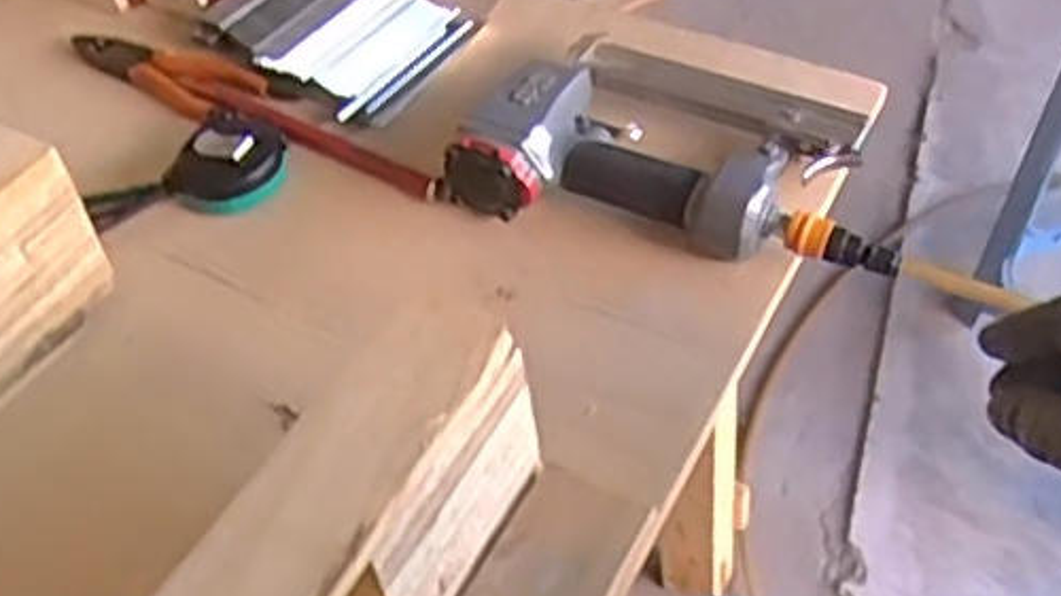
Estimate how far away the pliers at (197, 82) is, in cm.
86.2
